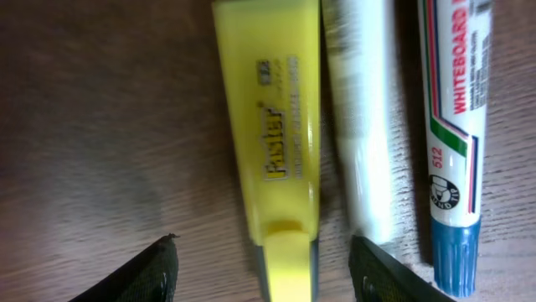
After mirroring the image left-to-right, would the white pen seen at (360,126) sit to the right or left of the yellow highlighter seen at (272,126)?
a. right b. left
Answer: b. left
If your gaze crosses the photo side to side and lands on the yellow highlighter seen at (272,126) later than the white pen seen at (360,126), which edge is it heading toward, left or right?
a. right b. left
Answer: b. left
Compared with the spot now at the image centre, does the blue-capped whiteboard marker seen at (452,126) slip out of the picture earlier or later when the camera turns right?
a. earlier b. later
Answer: b. later
